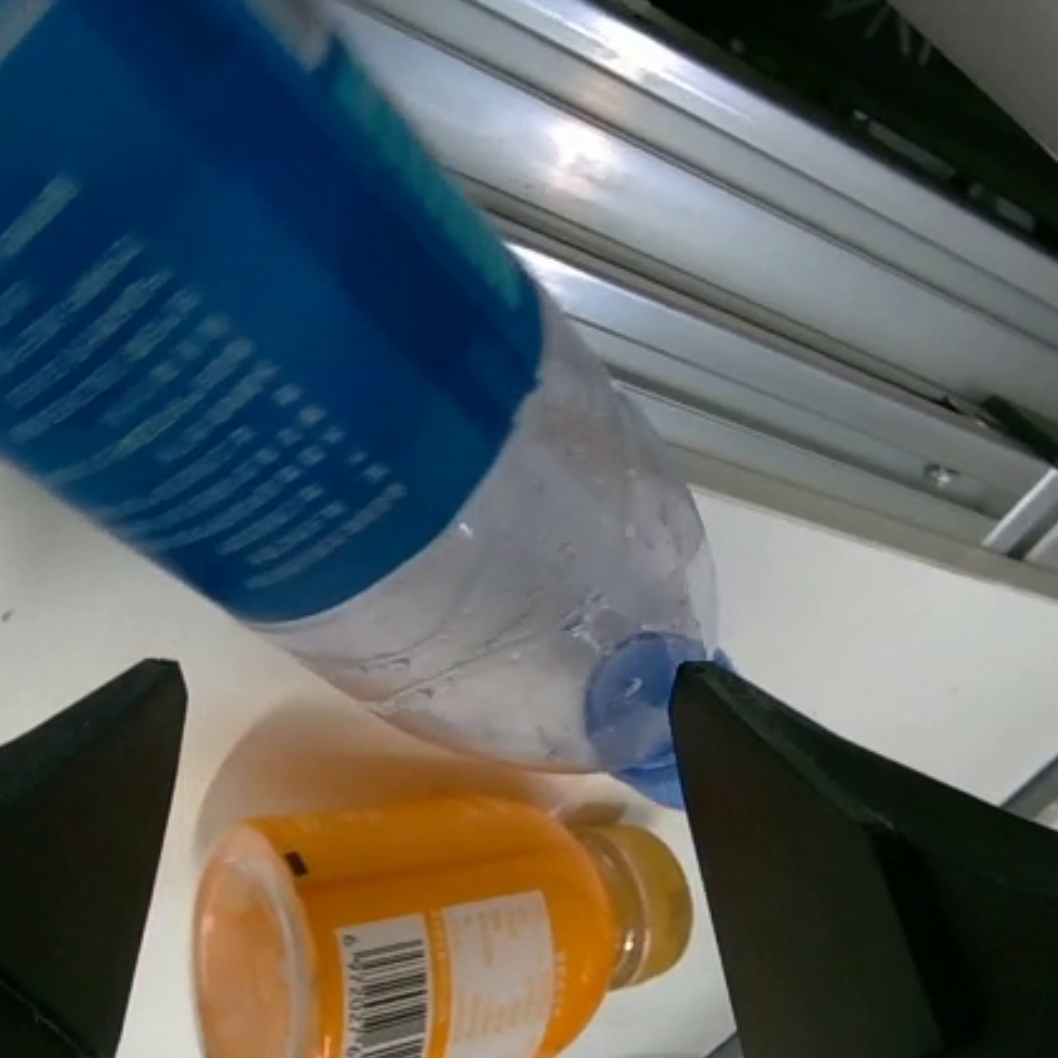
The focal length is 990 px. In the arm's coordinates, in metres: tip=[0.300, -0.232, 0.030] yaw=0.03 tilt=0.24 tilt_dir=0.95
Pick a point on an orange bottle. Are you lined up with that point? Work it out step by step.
Orange bottle: pixel (425, 973)
Going straight down, the gripper lands at: (424, 675)
Offset right in the image ≈ -0.001 m
Offset up in the image ≈ -0.077 m
Image right, in the arm's axes = (cos(yaw), sin(yaw)) = (cos(0.03), sin(0.03)) = (1.000, 0.030)
Image up, in the arm's axes = (-sin(yaw), cos(yaw)) = (-0.030, 1.000)
Move = offset right × image right + offset up × image up = -0.001 × (1.000, 0.030) + (-0.077) × (-0.030, 1.000) = (0.001, -0.077) m
New position = tip + move = (0.300, -0.232) + (0.001, -0.077) = (0.301, -0.309) m
Length of the move = √(0.001² + (-0.077)²) = 0.077 m
Lined up (within 0.02 m)? 0.077 ≥ 0.02, so no
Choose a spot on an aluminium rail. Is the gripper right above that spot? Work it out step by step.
Aluminium rail: pixel (755, 245)
Going straight down, the gripper lands at: (424, 675)
Offset right in the image ≈ 0.079 m
Offset up in the image ≈ 0.032 m
Image right, in the arm's axes = (cos(yaw), sin(yaw)) = (cos(0.03), sin(0.03)) = (1.000, 0.030)
Image up, in the arm's axes = (-sin(yaw), cos(yaw)) = (-0.030, 1.000)
Move = offset right × image right + offset up × image up = 0.079 × (1.000, 0.030) + 0.032 × (-0.030, 1.000) = (0.078, 0.034) m
New position = tip + move = (0.300, -0.232) + (0.078, 0.034) = (0.378, -0.198) m
Length of the move = √(0.078² + 0.034²) = 0.085 m
Lined up (within 0.02 m)? 0.085 ≥ 0.02, so no
